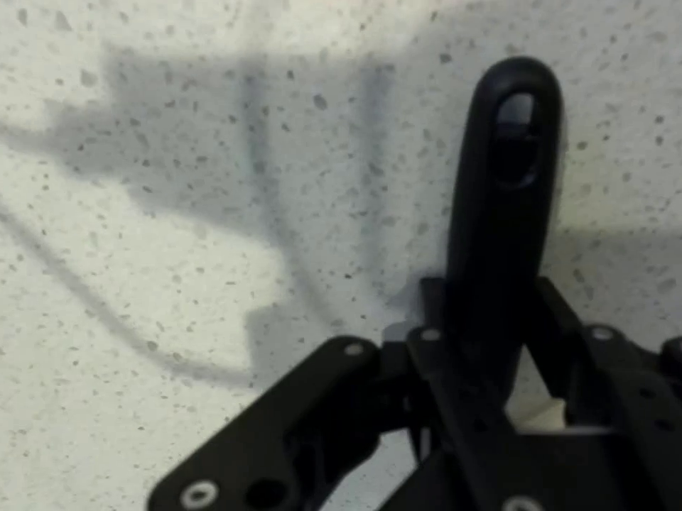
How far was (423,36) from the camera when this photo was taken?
5.35 inches

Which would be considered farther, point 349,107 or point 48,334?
point 48,334

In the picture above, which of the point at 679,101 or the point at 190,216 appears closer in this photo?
the point at 679,101

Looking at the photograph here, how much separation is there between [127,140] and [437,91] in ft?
0.297

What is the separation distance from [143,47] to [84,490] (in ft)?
0.609

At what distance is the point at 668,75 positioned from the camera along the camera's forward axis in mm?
134

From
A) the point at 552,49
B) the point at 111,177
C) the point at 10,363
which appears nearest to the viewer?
the point at 552,49

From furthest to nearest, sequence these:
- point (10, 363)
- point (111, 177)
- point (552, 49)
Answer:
1. point (10, 363)
2. point (111, 177)
3. point (552, 49)

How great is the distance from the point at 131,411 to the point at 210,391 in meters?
0.034

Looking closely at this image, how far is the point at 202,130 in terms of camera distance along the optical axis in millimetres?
154

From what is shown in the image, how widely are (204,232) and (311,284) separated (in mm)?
37

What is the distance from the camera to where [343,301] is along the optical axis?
17.4cm

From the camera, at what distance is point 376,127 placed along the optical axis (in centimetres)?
14.7

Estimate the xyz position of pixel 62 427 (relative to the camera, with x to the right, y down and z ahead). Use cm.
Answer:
(-10.9, 6.8, 21.5)

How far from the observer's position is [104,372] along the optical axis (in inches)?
7.88

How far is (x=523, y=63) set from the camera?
0.414ft

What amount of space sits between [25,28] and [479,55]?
122 mm

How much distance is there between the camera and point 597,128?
0.141 metres

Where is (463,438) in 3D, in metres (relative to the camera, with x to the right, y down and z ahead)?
(0.020, 0.030, 0.083)

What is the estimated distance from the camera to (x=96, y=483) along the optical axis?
0.748 feet

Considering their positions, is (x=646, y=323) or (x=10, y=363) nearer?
(x=646, y=323)

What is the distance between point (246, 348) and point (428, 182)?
8.9 cm

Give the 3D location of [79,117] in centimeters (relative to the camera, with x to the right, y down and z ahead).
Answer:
(-7.5, -4.0, 15.7)
